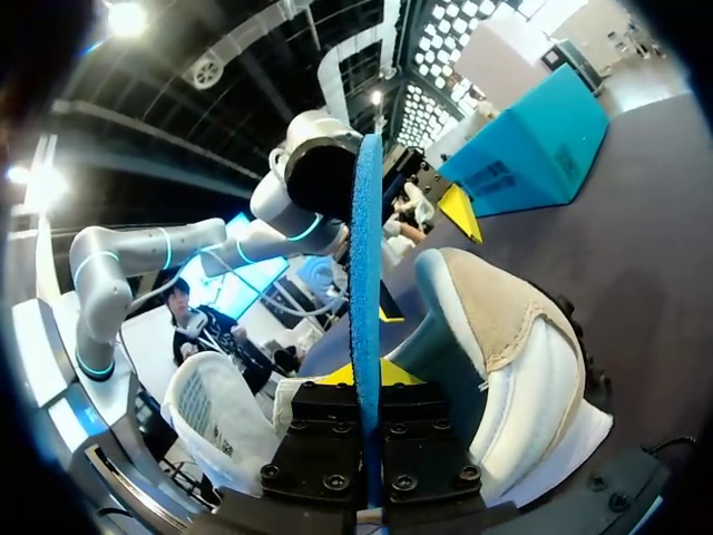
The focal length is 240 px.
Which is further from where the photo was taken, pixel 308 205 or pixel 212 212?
pixel 212 212

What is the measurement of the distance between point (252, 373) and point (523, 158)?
64.42 inches

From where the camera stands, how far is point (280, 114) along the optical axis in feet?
14.543

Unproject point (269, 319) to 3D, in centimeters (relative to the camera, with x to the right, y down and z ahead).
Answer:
(-201.2, 87.9, 420.9)

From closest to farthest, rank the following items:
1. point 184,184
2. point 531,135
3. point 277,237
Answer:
1. point 531,135
2. point 277,237
3. point 184,184

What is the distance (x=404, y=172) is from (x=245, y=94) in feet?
17.735

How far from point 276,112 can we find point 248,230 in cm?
575.9

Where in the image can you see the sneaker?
(501,334)

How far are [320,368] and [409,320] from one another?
0.943 feet

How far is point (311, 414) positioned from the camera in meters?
0.072

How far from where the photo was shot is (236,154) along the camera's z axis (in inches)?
178.92

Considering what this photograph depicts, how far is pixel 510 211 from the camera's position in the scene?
0.349 meters

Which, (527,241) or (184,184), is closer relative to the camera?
(527,241)

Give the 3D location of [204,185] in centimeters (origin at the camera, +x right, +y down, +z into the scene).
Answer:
(-377.3, -199.2, 401.1)

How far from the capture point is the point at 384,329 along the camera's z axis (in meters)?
0.423

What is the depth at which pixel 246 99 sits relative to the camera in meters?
3.381

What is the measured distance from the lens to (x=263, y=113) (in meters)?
4.061

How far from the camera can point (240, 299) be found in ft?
5.399

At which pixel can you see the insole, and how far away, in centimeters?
(365,311), 7.1 centimeters
